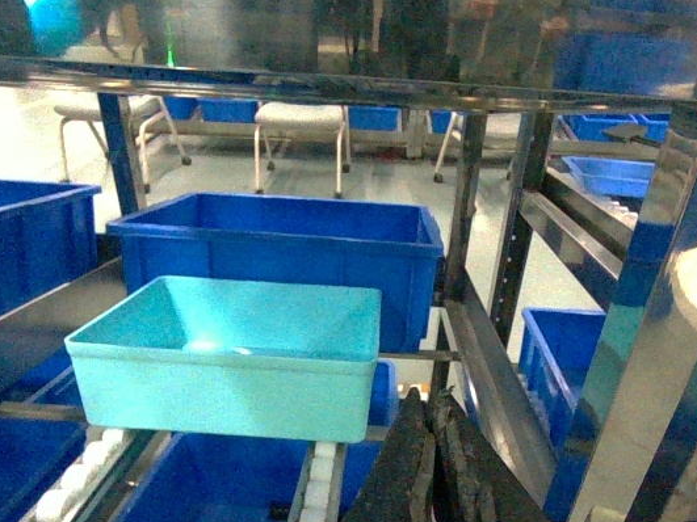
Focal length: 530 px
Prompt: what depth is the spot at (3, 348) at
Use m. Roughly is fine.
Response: 0.72 m

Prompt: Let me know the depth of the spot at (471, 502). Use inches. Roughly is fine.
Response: 3 in

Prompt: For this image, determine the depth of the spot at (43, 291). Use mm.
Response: 986 mm

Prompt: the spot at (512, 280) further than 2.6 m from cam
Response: no

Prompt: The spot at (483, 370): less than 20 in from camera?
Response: no

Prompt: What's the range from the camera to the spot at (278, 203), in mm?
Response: 1117 mm

